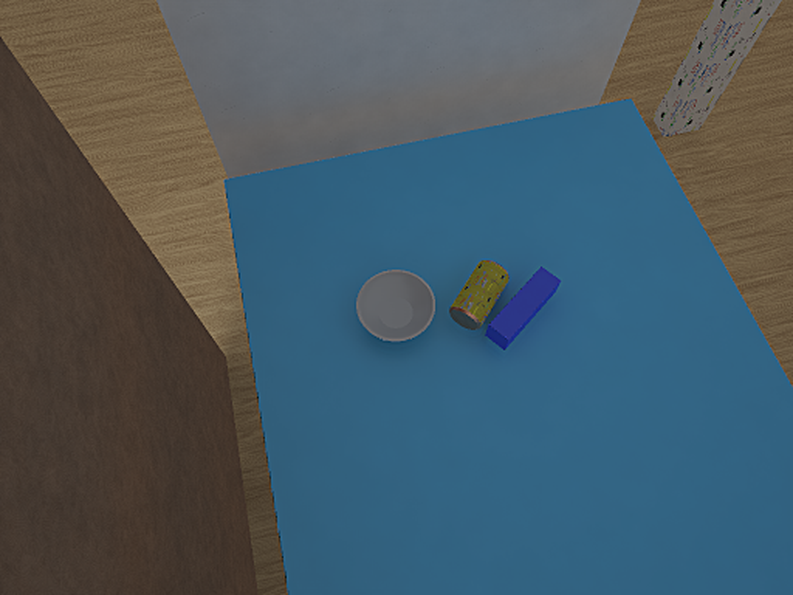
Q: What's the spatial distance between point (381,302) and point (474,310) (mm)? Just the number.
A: 184
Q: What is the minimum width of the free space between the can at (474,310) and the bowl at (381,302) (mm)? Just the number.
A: 26
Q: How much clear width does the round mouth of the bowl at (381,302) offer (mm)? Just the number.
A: 138
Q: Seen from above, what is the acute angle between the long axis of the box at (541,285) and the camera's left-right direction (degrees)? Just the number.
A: 48
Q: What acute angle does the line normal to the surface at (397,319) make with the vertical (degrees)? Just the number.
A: 2
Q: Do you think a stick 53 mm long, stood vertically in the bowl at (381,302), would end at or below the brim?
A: No
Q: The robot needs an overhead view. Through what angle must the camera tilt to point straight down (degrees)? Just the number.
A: 26
